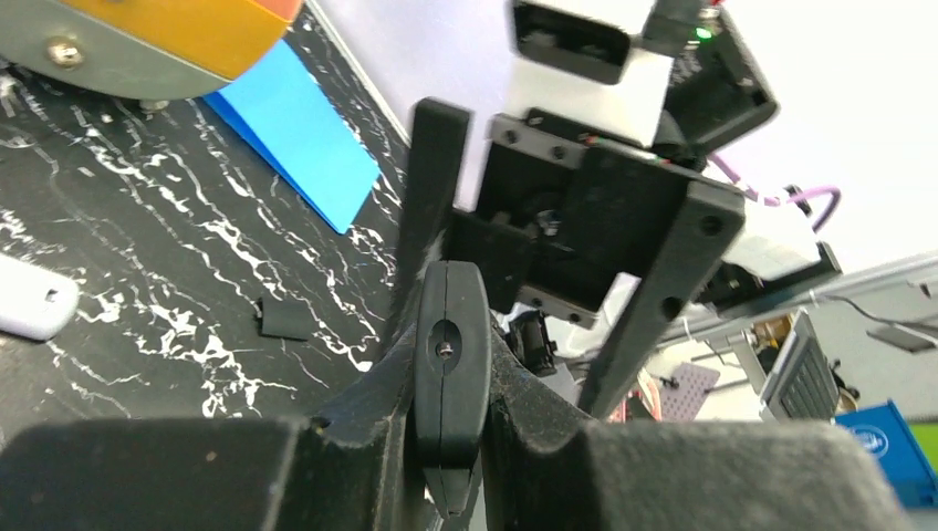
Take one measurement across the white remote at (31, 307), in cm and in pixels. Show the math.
True size ≈ 4.6 cm
Edges: (24, 337), (41, 267)
Size in pixels = √((41 − 24)² + (337 − 267)²) = 72 px
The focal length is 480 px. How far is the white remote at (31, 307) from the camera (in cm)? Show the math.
Distance = focal length × true size ÷ size in pixels = 480 × 4.6 ÷ 72 = 30.7 cm
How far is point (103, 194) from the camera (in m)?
0.383
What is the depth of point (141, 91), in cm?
39.5
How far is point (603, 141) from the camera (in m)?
0.181
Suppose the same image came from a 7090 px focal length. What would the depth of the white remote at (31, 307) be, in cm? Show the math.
Distance = focal length × true size ÷ size in pixels = 7090 × 4.6 ÷ 72 = 453.0 cm
